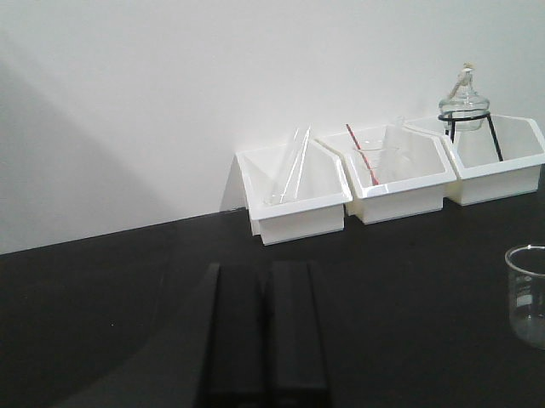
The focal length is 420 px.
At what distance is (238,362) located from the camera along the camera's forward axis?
7.9 centimetres

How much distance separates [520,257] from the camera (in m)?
0.385

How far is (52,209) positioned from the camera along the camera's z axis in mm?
809

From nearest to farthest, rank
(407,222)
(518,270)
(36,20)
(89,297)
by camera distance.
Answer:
1. (518,270)
2. (89,297)
3. (407,222)
4. (36,20)

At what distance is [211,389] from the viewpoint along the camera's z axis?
0.237 feet

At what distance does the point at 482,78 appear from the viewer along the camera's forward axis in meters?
0.850

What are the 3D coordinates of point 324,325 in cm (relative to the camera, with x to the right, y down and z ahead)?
(1.3, 2.9, 8.6)

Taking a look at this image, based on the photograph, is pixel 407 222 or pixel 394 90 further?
pixel 394 90

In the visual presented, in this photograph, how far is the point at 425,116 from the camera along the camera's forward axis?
0.857m

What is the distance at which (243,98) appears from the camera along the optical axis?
2.625 ft

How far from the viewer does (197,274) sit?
0.602m

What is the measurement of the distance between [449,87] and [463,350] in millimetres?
611

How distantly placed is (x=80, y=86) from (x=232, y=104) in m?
0.275

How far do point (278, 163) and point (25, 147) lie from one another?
18.47 inches

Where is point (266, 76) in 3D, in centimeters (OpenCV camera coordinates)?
(0.7, -20.5, 79.5)

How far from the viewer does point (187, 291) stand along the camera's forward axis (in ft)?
1.847

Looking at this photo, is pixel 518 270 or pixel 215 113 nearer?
pixel 518 270

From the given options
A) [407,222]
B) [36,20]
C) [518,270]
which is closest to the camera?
[518,270]

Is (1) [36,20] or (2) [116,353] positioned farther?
(1) [36,20]

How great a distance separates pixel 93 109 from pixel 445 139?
2.008ft

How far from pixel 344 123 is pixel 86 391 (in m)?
0.812

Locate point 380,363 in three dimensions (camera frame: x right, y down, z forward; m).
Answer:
(0.106, 0.162, 0.382)

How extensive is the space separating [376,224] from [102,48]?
56.0 cm
